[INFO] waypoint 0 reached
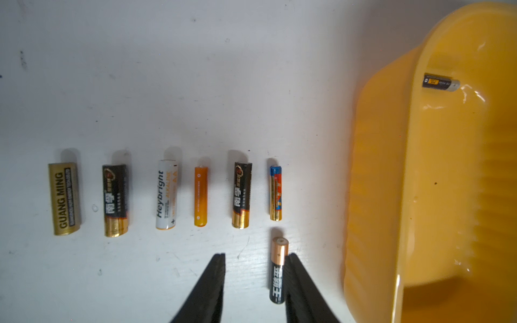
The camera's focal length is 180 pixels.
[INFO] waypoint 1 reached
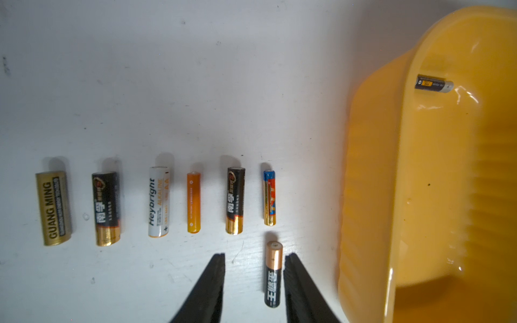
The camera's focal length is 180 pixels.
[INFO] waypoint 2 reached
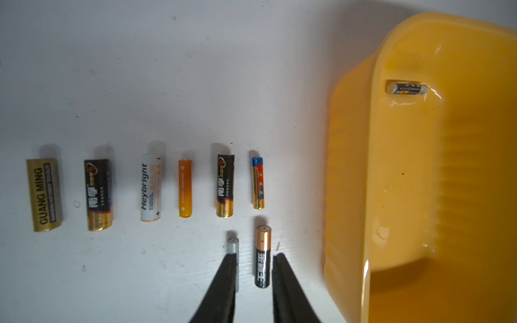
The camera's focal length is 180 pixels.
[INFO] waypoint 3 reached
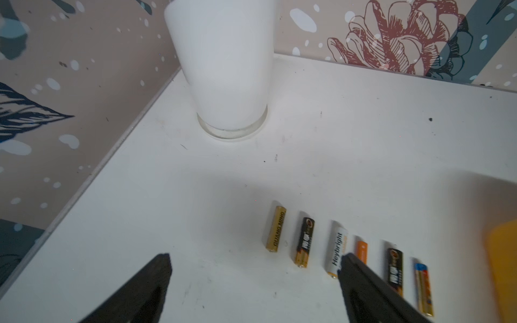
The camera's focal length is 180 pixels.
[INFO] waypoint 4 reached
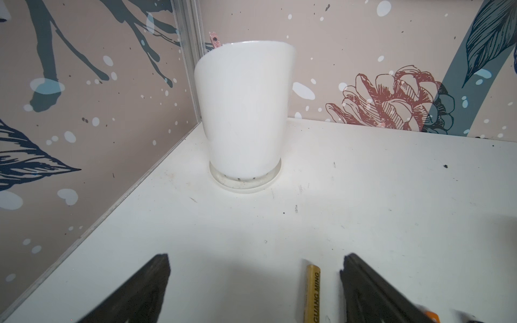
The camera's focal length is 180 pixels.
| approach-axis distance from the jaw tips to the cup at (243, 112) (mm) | 140 |
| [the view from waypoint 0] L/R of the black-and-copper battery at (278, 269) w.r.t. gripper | right |
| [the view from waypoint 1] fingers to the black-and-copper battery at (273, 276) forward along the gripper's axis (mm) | 30 |
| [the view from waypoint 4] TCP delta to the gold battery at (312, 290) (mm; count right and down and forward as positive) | +50, +83, +32 |
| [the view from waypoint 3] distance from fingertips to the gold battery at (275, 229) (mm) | 120 |
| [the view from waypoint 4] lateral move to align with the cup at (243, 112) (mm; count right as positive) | -14 |
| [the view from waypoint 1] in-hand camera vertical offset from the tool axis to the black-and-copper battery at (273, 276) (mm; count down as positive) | +60 |
